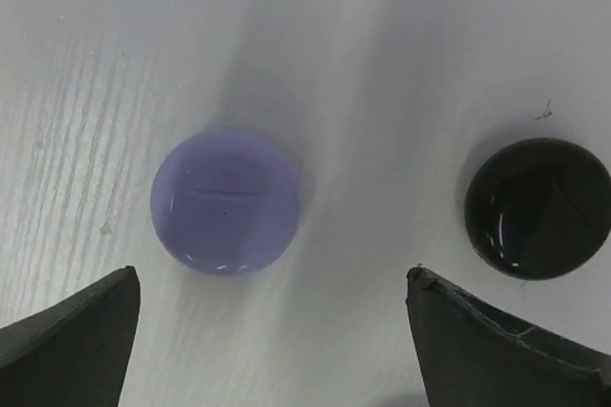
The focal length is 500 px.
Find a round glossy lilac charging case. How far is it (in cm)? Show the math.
Location: (225, 201)
Edges: (150, 202), (299, 202)
Span in pixels = 299 − 150 = 149 px
Actual span ≈ 4.9 cm
Distance from the camera = focal length × actual span / span in pixels = 500 × 4.9 / 149 = 16.4 cm
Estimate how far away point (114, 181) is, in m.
0.171
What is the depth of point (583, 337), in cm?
19.5
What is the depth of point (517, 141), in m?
0.168
